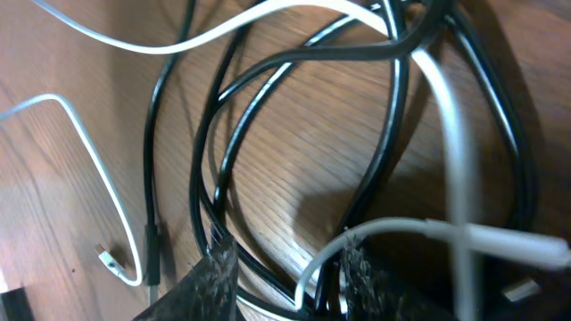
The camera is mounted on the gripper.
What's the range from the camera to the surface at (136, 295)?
It's 7.4 in away.
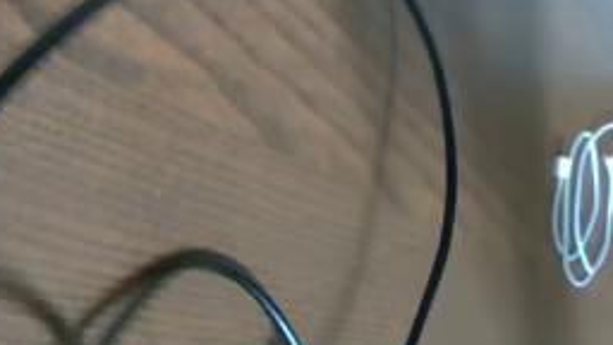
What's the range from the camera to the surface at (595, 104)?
It's 24.0 in away.
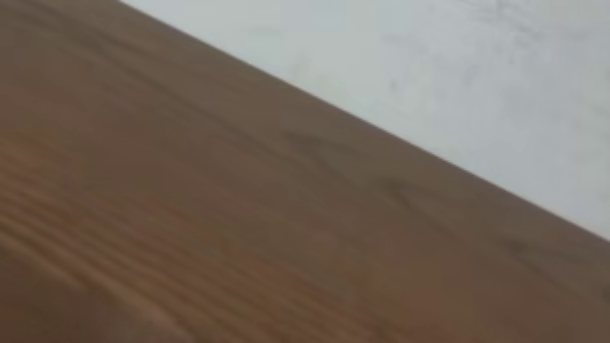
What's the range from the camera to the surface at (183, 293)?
It's 13.5 in away.
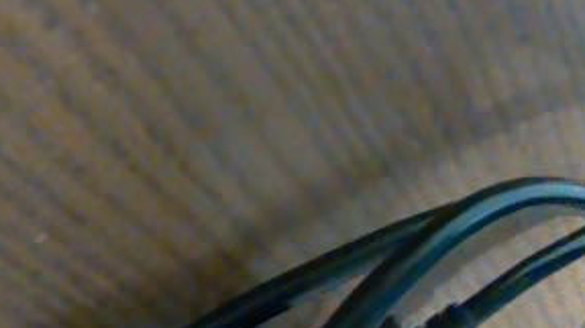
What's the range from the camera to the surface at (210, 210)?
It's 3.4 in away.
